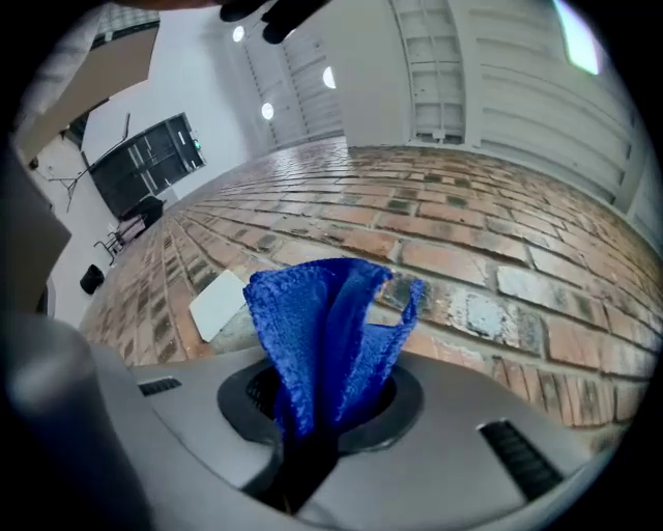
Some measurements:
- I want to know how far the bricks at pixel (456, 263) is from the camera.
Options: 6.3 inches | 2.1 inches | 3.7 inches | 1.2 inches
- 6.3 inches
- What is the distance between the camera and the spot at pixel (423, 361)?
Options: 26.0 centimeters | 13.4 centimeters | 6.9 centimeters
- 6.9 centimeters
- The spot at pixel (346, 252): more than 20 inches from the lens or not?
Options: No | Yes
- No
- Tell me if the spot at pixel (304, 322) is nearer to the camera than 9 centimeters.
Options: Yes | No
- Yes
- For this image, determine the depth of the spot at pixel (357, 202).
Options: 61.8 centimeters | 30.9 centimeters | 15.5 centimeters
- 30.9 centimeters
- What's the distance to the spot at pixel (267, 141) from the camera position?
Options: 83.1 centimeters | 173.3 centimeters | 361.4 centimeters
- 361.4 centimeters
